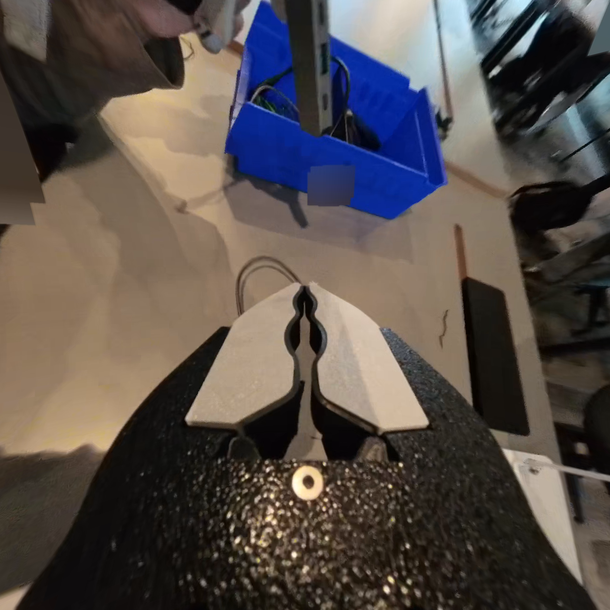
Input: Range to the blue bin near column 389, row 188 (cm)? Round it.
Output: 37cm.
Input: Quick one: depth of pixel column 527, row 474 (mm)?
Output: 360mm.
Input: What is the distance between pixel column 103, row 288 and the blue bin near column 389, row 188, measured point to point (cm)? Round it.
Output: 37cm.
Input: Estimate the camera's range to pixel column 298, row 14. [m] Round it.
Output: 0.13m.
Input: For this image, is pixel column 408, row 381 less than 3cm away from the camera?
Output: No.
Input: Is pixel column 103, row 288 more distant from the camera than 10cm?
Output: Yes.
